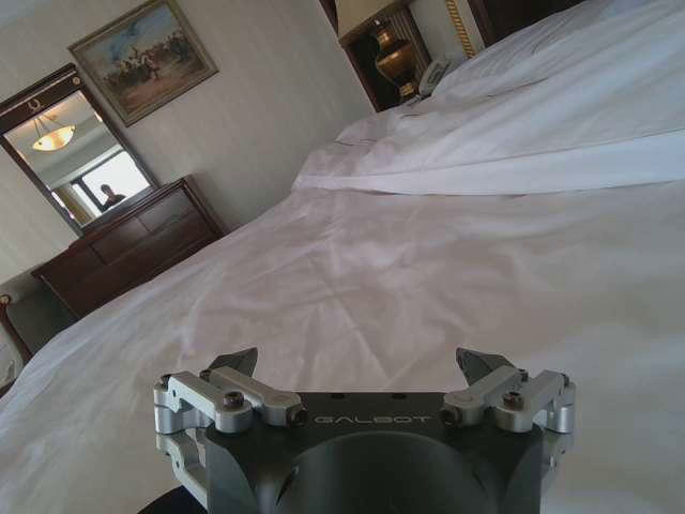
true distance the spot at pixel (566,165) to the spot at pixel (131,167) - 3.28 metres
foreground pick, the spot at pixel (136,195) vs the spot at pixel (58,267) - the spot at pixel (58,267)
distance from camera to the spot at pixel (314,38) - 3.24 metres
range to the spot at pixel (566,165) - 0.44 metres
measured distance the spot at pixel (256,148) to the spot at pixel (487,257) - 3.13 metres
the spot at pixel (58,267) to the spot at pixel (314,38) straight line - 2.48 metres
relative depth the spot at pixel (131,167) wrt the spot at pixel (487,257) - 2.69 metres
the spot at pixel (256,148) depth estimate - 3.33 metres
